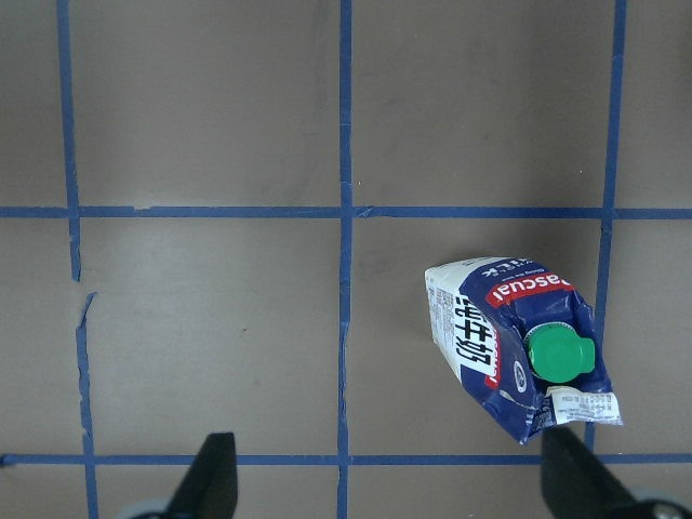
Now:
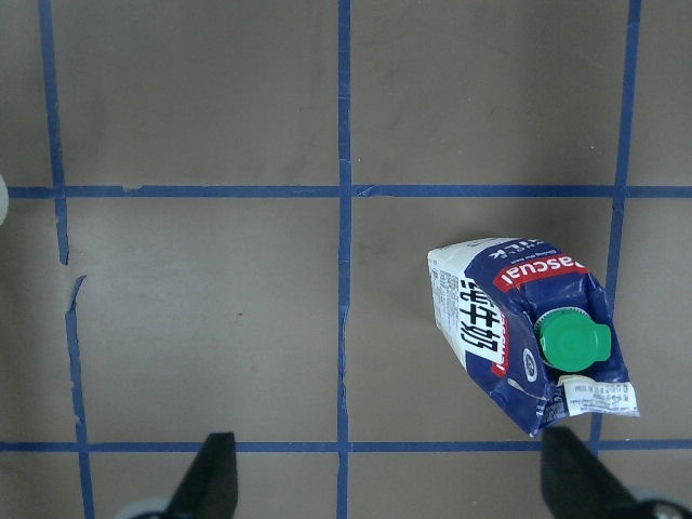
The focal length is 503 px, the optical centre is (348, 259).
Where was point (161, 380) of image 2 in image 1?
[167, 393]
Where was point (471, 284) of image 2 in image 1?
[466, 301]
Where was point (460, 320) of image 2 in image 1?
[455, 335]
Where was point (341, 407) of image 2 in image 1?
[341, 420]
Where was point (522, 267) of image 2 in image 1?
[512, 285]
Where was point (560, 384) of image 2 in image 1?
[548, 394]
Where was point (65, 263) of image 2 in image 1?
[77, 280]
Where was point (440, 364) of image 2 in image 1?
[437, 379]
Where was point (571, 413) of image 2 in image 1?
[558, 422]
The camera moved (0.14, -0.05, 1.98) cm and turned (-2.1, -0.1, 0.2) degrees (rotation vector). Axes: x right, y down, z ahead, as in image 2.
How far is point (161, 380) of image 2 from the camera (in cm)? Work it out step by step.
In image 1: (167, 393)
Lens distortion: small
With the camera's turn undone = (167, 393) rotated by (2.1, 0.1, -0.2) degrees = (170, 374)
Shift in x = 170 - 161 = 9 px, too small to triangulate
Depth by eye: about 46.1 cm
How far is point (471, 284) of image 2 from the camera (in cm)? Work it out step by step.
In image 1: (466, 301)
Lens distortion: small
With the camera's turn undone = (466, 301) rotated by (2.1, 0.1, -0.2) degrees = (467, 282)
Shift in x = 467 - 471 = -4 px, too small to triangulate
Depth by eye: about 33.3 cm
